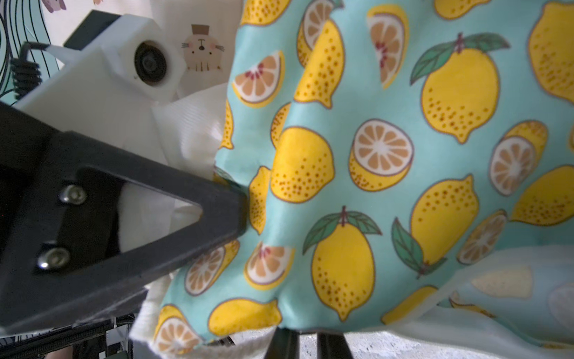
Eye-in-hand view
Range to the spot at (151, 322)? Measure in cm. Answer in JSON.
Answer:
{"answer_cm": 8.3}
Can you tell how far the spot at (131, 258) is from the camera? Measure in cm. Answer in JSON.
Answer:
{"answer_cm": 8.1}
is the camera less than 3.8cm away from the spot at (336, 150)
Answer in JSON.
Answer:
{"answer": false}
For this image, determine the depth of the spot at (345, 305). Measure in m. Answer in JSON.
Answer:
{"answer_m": 0.068}
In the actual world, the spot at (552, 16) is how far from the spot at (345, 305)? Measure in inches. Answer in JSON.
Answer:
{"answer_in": 3.7}
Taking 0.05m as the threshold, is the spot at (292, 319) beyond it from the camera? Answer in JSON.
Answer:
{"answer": true}
